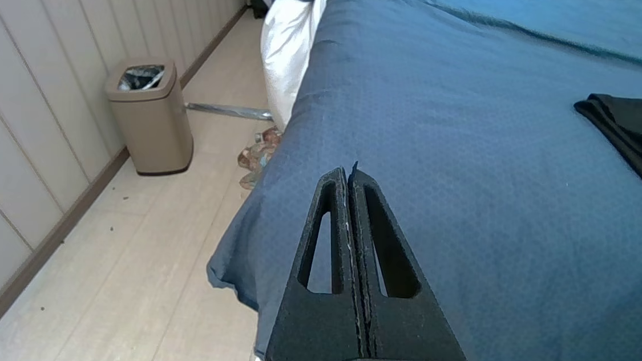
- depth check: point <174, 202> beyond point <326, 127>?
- Yep.
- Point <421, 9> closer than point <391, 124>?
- Nope.
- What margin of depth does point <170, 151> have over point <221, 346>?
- 31.8cm, approximately.
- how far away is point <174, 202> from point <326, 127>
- roughly 98.7cm
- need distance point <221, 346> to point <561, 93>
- They're about 88.2cm apart.
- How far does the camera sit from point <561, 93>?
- Around 42.7cm.
